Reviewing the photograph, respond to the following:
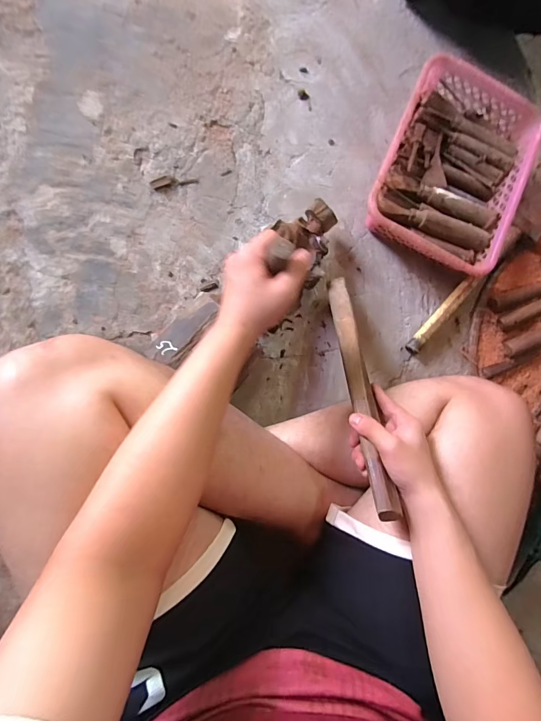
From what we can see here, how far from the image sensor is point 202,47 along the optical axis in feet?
2.03

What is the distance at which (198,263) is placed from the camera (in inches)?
23.99

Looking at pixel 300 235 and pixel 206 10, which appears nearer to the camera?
pixel 300 235

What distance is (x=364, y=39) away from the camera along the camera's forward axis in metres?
0.63

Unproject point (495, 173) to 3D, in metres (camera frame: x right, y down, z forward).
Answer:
(0.380, -0.315, 0.605)

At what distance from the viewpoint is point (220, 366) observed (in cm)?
35.5

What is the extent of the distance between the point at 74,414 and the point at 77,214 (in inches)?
16.22

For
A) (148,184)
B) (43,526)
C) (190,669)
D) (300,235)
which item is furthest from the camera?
(148,184)

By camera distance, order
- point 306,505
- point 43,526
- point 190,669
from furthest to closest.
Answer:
1. point 306,505
2. point 190,669
3. point 43,526

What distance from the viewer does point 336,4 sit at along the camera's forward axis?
2.053ft

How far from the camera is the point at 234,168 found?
622 mm

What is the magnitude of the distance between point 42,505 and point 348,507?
0.34 meters

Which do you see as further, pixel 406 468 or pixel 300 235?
pixel 300 235

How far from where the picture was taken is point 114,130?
1.986 feet

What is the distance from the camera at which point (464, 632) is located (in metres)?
0.34

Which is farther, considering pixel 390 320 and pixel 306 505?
pixel 390 320

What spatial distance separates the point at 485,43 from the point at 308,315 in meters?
0.57

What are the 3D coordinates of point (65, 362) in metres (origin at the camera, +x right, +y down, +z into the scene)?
(-0.189, 0.002, 0.351)

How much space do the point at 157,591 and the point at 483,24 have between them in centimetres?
93.2

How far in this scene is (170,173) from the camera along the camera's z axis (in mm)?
613

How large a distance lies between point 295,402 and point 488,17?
0.72 m

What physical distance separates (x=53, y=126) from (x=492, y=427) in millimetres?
778

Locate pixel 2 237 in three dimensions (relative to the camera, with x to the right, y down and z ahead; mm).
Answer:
(-422, -194, 602)
